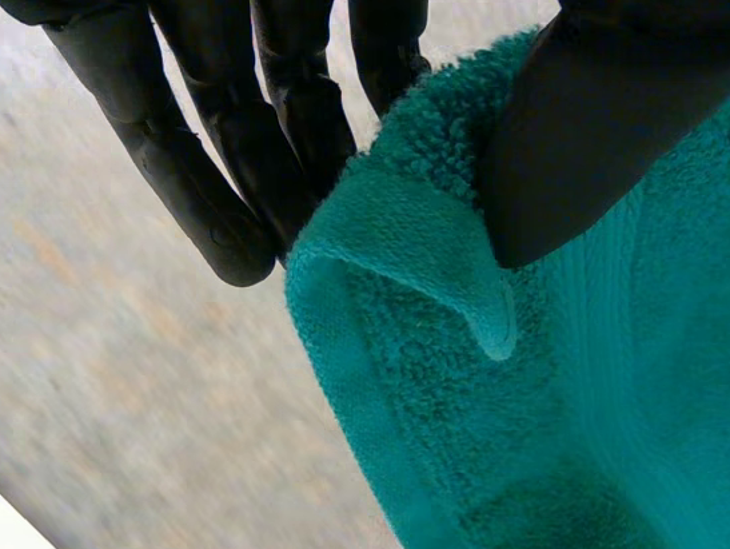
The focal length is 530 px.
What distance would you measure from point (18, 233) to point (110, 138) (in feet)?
0.513

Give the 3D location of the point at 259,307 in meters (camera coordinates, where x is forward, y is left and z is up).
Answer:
(0.683, 0.137, -0.044)

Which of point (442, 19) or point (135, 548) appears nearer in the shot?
point (135, 548)

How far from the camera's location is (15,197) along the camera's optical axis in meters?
0.622

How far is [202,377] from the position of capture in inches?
26.09

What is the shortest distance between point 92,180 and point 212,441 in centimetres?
35.6

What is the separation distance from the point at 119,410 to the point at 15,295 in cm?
18.3

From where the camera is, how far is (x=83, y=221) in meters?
0.638

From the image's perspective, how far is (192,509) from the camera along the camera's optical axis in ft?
2.141

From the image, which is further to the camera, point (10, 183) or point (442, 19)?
point (442, 19)

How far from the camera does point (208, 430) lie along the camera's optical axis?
66.1 cm

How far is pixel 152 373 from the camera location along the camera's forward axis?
2.130 feet

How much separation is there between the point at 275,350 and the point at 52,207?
32.0 centimetres

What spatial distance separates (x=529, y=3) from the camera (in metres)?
0.788

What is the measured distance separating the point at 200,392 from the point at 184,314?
0.100 m

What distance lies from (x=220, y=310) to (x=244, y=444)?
0.574 ft

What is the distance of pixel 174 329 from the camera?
65.7 cm

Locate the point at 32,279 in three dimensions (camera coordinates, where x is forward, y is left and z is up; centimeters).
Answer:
(62.4, 39.8, -0.7)

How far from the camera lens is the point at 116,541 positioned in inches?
24.87

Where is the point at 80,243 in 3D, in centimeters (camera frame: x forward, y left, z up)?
(63.7, 34.6, 3.7)
